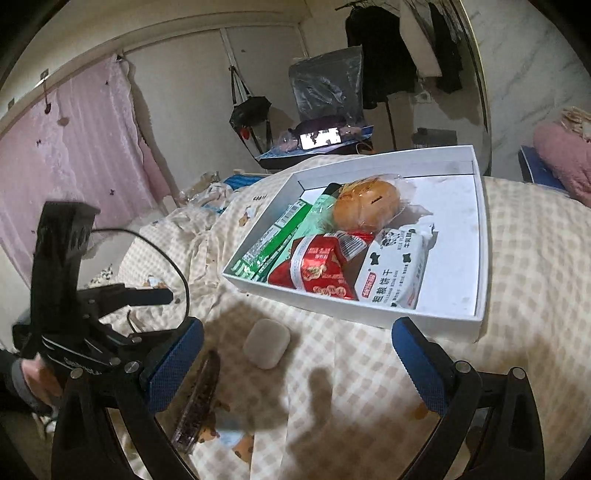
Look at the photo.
Question: Depth comparison between the point at (353, 165) and the point at (209, 431): which is farther? Tell me briefly.
Answer: Farther: the point at (353, 165)

Question: checking depth order, the point at (329, 162) or the point at (375, 333) nearer the camera? Tell me briefly.
Answer: Should be the point at (375, 333).

Question: From where the camera stands, is the point at (327, 147) or the point at (379, 255) closer? Tell me briefly.
Answer: The point at (379, 255) is nearer the lens.

Question: In the actual world, the point at (209, 431) is how far from the point at (375, 333)? A rough figure will do. Tell me briefly.
Answer: 0.16m

Question: Let me know the depth of the point at (368, 264). A rough figure will do. Tell me briefly.
Answer: The depth is 0.18m.

Question: Please estimate how far the point at (368, 264) lies from the point at (327, 147). A rough figure will do. Tell me briefly.
Answer: Straight line: 0.77m.

